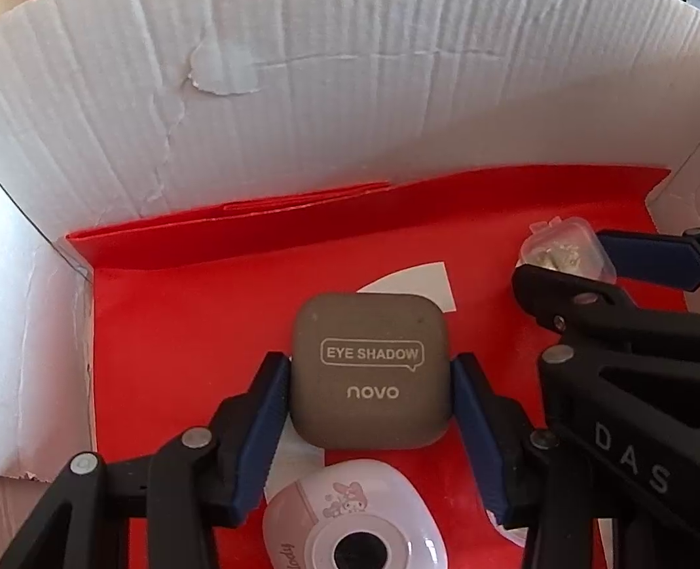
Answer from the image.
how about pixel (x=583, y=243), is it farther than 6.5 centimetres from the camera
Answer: Yes.
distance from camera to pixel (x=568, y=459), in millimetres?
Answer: The depth is 64 millimetres.
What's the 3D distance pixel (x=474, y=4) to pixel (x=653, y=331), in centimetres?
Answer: roughly 8.6 centimetres
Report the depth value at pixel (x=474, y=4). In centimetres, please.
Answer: Close to 7.8 centimetres.
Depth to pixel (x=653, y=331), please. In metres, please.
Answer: Estimated at 0.063 metres.
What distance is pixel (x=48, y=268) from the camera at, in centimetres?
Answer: Looks like 10.9 centimetres.
